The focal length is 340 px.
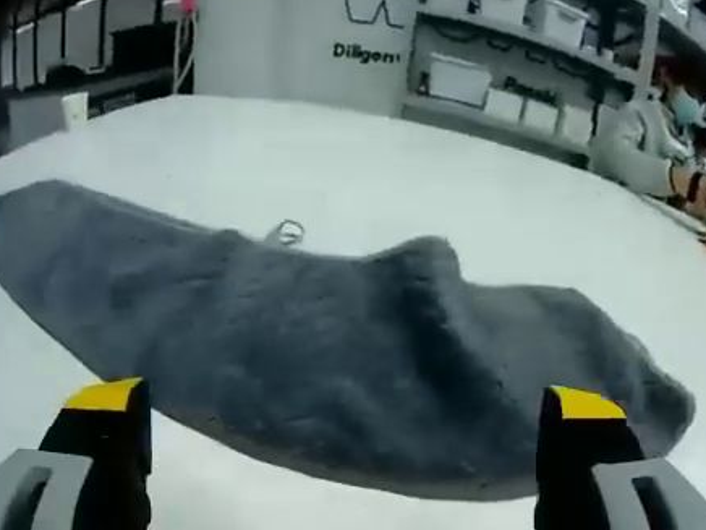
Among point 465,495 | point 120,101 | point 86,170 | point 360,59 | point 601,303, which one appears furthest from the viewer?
point 360,59

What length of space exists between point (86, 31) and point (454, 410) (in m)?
5.023

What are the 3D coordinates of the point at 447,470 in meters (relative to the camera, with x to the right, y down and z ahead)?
(0.048, 0.103, 0.144)

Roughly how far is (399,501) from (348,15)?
2.691 metres

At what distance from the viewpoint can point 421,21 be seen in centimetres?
195.2

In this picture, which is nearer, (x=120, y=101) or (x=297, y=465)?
(x=297, y=465)

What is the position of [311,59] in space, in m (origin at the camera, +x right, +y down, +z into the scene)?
(-0.297, -1.544, 2.239)

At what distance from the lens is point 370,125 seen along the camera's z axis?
0.763m

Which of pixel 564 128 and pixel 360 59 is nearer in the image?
pixel 564 128

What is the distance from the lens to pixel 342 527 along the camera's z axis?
123 millimetres

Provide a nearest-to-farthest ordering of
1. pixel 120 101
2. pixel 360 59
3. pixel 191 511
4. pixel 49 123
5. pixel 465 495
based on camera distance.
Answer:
pixel 191 511 < pixel 465 495 < pixel 49 123 < pixel 120 101 < pixel 360 59

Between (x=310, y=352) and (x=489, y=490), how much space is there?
129mm

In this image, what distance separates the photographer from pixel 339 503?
133mm

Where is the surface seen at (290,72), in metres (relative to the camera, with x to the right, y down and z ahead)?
(-0.468, -1.473, 2.304)

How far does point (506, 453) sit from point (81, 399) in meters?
0.186

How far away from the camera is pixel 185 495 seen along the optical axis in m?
0.119

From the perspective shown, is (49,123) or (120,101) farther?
(120,101)

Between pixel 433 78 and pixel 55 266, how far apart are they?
215.0 centimetres

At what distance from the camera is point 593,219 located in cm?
49.0

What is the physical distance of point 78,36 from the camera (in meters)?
2.540

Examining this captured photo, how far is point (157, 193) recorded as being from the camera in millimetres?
349

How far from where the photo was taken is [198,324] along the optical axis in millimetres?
198

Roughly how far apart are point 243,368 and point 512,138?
2.594 metres
